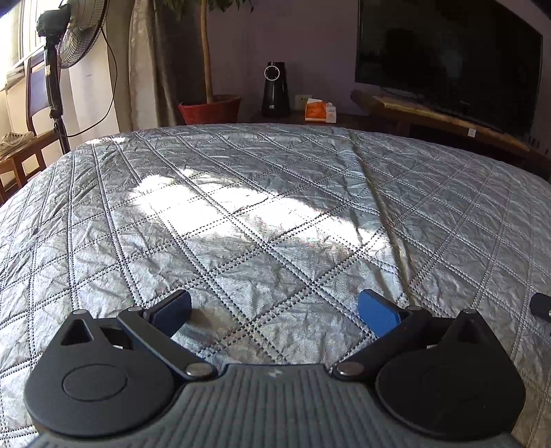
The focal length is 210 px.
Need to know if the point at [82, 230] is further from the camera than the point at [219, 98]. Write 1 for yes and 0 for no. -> 0
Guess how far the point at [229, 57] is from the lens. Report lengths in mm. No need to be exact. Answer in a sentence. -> Its depth is about 1025 mm.
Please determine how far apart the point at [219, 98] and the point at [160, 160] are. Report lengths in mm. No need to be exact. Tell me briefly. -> Somewhere around 822 mm.
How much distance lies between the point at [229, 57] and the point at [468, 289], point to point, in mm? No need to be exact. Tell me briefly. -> 1357 mm or so.
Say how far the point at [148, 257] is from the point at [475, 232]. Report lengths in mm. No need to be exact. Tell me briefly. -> About 307 mm, straight-line.
